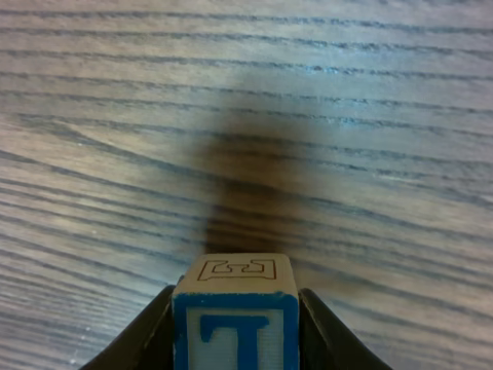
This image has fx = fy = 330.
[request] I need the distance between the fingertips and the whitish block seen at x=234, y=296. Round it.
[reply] 2 cm
